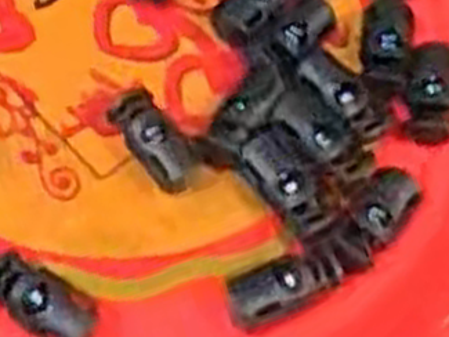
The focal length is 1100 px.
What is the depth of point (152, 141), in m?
0.27
